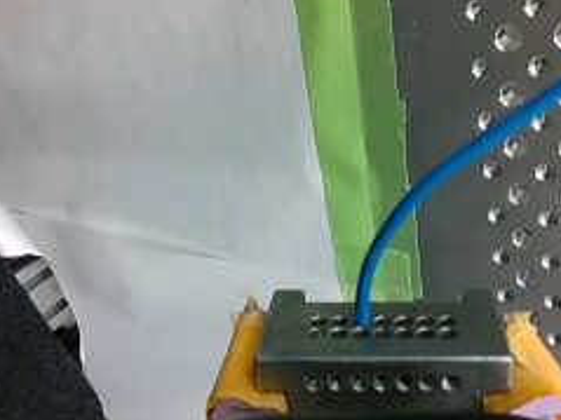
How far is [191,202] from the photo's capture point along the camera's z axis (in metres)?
0.381

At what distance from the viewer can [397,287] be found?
0.321 meters

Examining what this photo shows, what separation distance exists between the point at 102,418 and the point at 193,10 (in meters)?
0.369

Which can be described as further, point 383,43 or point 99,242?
point 99,242

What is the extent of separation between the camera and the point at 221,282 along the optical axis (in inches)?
15.77

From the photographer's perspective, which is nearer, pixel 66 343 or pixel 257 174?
pixel 257 174

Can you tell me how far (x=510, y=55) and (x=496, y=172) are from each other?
4.8 centimetres

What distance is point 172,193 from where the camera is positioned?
38.8 cm

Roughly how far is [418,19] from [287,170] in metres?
0.100

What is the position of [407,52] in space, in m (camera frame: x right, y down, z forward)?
(0.046, -0.057, 0.257)

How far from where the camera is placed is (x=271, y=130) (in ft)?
1.040

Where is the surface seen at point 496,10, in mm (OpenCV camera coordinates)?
(72, -66, 231)

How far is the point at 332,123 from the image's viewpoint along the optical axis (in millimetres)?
292

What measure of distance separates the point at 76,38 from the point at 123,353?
0.242 meters

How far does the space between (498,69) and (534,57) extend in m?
0.013

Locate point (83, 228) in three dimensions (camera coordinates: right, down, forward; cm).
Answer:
(-12.4, 1.2, 46.8)

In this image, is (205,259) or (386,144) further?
(205,259)

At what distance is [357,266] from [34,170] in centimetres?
23.0

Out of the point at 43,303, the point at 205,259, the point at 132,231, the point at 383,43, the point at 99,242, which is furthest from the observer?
the point at 43,303

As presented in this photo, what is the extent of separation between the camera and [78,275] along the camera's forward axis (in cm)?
50.8

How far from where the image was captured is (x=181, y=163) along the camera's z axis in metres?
0.369

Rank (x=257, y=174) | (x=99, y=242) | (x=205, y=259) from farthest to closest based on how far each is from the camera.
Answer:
(x=99, y=242) → (x=205, y=259) → (x=257, y=174)

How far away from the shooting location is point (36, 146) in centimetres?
43.8
